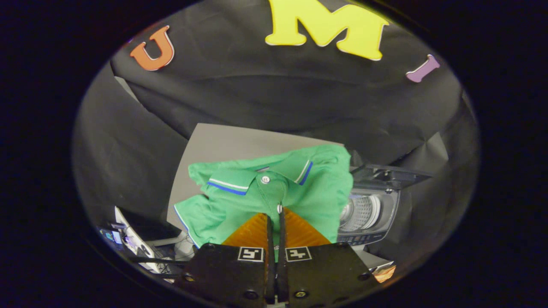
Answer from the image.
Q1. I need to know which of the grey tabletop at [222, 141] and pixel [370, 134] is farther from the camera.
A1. pixel [370, 134]

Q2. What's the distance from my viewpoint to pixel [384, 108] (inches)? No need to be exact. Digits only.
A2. 21

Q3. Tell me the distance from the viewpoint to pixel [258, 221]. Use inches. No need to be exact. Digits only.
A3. 4

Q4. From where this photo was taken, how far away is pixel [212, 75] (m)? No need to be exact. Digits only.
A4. 0.44

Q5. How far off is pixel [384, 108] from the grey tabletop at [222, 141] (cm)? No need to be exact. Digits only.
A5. 80

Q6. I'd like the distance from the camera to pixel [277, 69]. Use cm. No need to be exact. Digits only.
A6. 41

